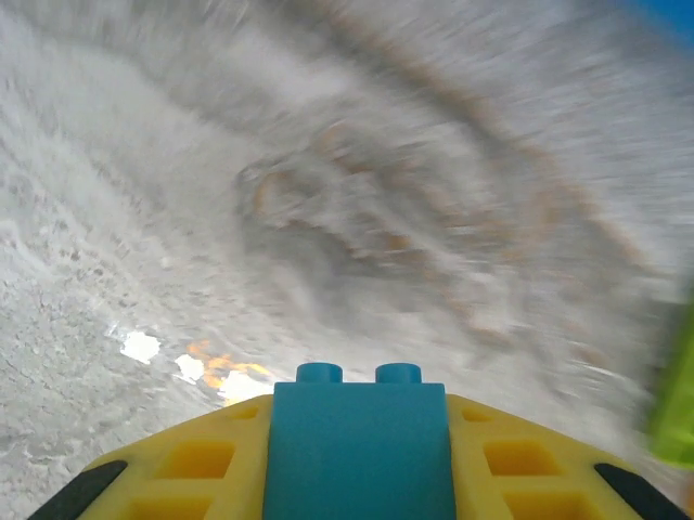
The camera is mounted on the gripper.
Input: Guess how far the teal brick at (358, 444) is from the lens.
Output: 7 cm.
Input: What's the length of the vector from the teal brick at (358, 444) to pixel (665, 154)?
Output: 14 cm.
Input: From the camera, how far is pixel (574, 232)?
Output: 14 cm.
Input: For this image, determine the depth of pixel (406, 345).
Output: 14 cm.
